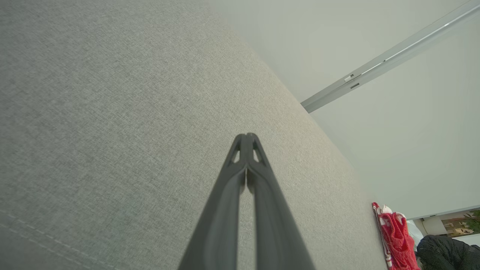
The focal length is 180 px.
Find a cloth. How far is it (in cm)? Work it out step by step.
Pixel: (400, 258)
Endpoints: (382, 239), (408, 233)
Span in the image = √((408 − 382)² + (239 − 233)²) = 27 px
Real span ≈ 6.6 cm
Depth = focal length × real span / span in the image = 180 × 6.6 / 27 = 44.0 cm
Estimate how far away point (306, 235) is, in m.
0.263
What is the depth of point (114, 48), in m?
0.187
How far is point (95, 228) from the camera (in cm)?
13.1
